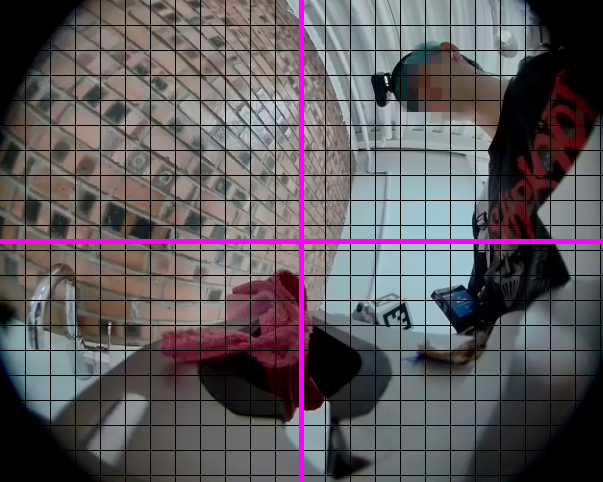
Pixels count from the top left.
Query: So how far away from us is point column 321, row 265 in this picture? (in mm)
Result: 1069 mm
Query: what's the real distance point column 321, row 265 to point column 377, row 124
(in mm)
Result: 1821 mm
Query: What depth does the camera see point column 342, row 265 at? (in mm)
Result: 1263 mm
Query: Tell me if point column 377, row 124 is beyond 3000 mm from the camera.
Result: no
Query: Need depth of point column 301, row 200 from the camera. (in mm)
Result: 702 mm
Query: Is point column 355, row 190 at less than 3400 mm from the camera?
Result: yes
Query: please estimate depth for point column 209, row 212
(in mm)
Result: 336 mm
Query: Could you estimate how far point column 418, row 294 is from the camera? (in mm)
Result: 889 mm
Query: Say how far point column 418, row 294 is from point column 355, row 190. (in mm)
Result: 1167 mm
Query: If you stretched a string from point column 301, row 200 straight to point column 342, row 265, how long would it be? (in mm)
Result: 799 mm
